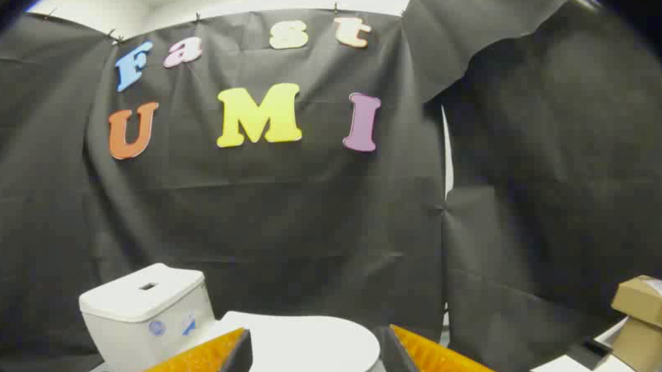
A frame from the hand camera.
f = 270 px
Which of the two, the toilet lid at column 302, row 351 or the point at column 123, row 308, is further from the camera?
the toilet lid at column 302, row 351

Need the camera-distance difference: the point at column 169, row 165 minus the point at column 507, row 101.
around 42.4 cm

So how far away from us is the point at column 429, row 38 in this picture?
around 107.3 cm

